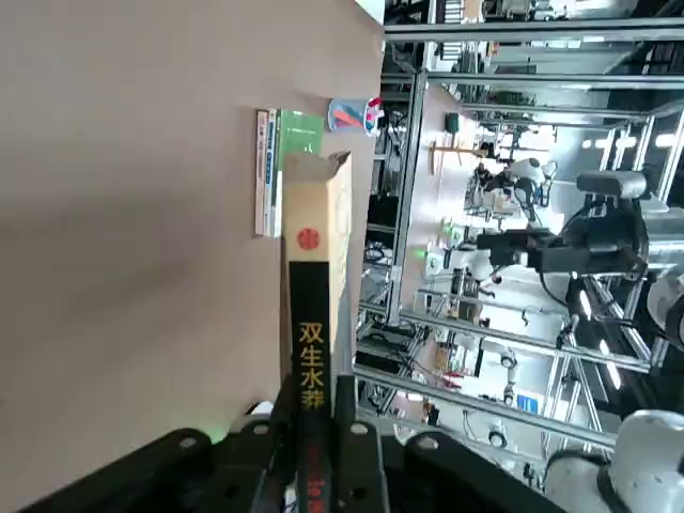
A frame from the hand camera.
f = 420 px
- The spot at pixel column 637, row 270 — depth? Round it.
- Approximately 0.43 meters
- How far away does the spot at pixel column 275, row 30 sit from the point where this was shot? Round it.
- Approximately 0.76 meters
- Give the depth of the spot at pixel column 269, row 237 relative to the camera. Round it.
- Approximately 0.87 meters
- Need depth of the spot at pixel column 433, row 95 from the camera. Round it.
- Approximately 2.08 meters
- Check which of the spot at pixel column 444, row 392 and the spot at pixel column 231, row 333 is farther from the camera.
- The spot at pixel column 444, row 392
